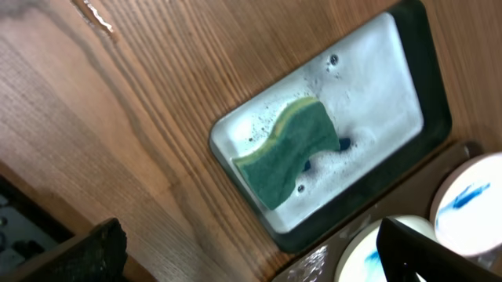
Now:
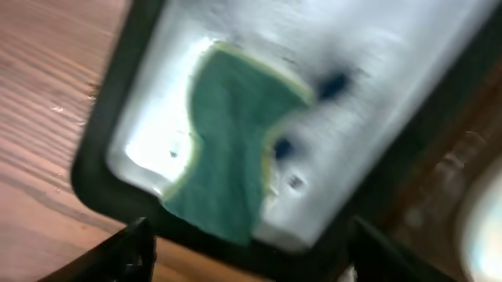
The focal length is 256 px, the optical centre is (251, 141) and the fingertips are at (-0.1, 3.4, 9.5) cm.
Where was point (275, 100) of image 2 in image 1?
[329, 140]
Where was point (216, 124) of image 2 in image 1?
[299, 136]
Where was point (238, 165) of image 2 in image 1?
[294, 164]
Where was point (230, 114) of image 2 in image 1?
[308, 135]
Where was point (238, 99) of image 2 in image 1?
[316, 130]
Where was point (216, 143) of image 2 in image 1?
[294, 146]
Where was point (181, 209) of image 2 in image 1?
[250, 174]
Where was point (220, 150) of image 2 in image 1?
[294, 151]
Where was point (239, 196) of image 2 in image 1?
[286, 181]
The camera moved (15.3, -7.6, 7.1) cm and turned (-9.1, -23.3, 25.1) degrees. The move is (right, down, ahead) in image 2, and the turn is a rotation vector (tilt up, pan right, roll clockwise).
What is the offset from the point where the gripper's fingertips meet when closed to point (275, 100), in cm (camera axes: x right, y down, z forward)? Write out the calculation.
In image 1: (329, 140)
Lens distortion: small
Without the rotation = (329, 140) rotated by (9.1, 23.3, -25.1) degrees = (447, 25)
Disparity in x = 447 − 275 = 172 px
Pixels from centre = 447 − 251 = 196 px
Depth = (focal length × move right − pixels from centre × move ahead) ÷ disparity = (256 × 15.3 − 196 × 7.1) ÷ 172 = (3916.8 − 1391.6) ÷ 172 = 2525.2 ÷ 172 = 14.7 cm
Right of the camera = (x − centre x) × depth ÷ focal length = (275 − 251) × 14.7 ÷ 256 = 1.4 cm
Down from the camera = (y − centre y) × depth ÷ focal length = (100 − 141) × 14.7 ÷ 256 = -2.4 cm
Offset = (right, down, depth) − fingertips = (1.4, -2.4, 14.7) − (-0.1, 3.4, 9.5) = (1.5, -5.8, 5.2) cm
Between the fingers? no
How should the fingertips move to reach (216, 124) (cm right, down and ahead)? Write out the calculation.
In image 1: (299, 136)
Lens distortion: small
Without the rotation = (299, 136) rotated by (9.1, 23.3, -25.1) degrees = (404, 41)
Disparity in x = 404 − 216 = 188 px
Pixels from centre = 404 − 251 = 153 px
Depth = (focal length × move right − pixels from centre × move ahead) ÷ disparity = (256 × 15.3 − 153 × 7.1) ÷ 188 = (3916.8 − 1086.3) ÷ 188 = 2830.5 ÷ 188 = 15.1 cm
Right of the camera = (x − centre x) × depth ÷ focal length = (216 − 251) × 15.1 ÷ 256 = -2.1 cm
Down from the camera = (y − centre y) × depth ÷ focal length = (124 − 141) × 15.1 ÷ 256 = -1.0 cm
Offset = (right, down, depth) − fingertips = (-2.1, -1.0, 15.1) − (-0.1, 3.4, 9.5) = (-2.0, -4.4, 5.6) cm
Between the fingers? no
